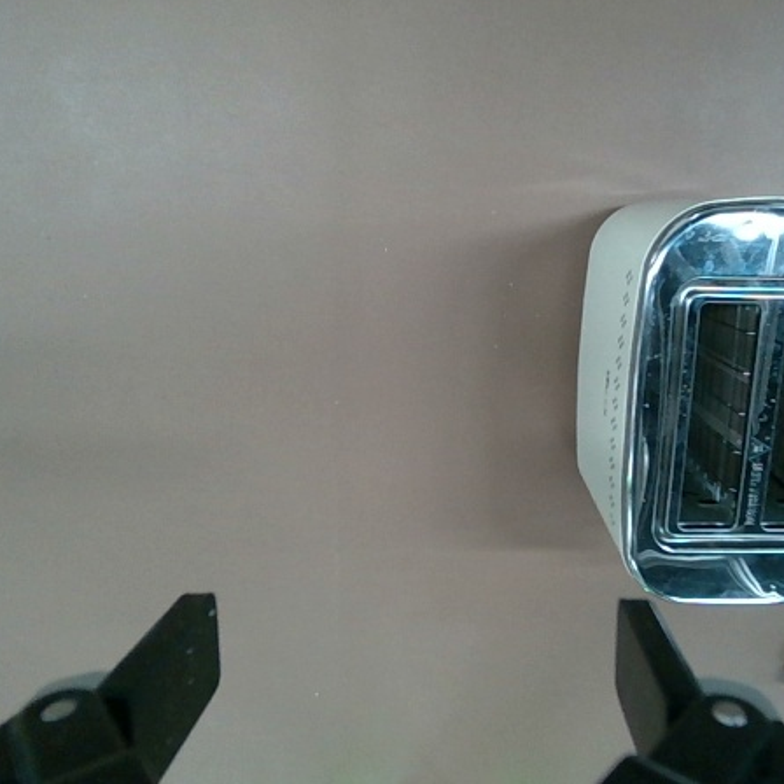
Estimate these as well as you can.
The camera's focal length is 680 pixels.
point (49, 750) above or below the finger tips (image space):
Below.
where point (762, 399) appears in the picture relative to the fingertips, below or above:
Above.
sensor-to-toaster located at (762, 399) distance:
39 centimetres.
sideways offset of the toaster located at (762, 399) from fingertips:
Right: 18 centimetres.
